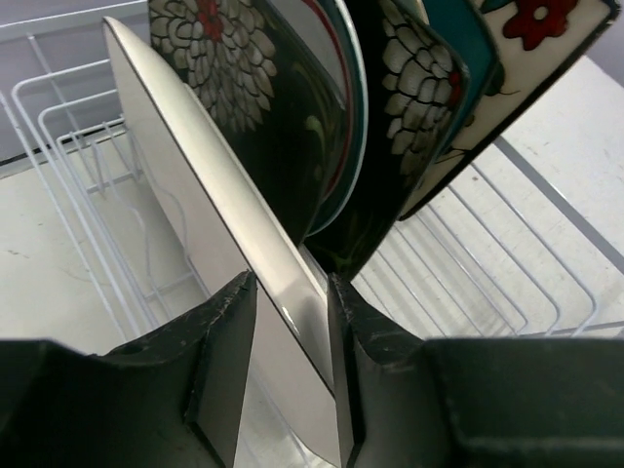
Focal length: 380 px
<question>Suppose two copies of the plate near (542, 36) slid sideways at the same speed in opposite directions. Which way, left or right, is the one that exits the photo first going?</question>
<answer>right</answer>
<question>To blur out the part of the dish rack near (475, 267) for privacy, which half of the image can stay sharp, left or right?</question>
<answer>left</answer>
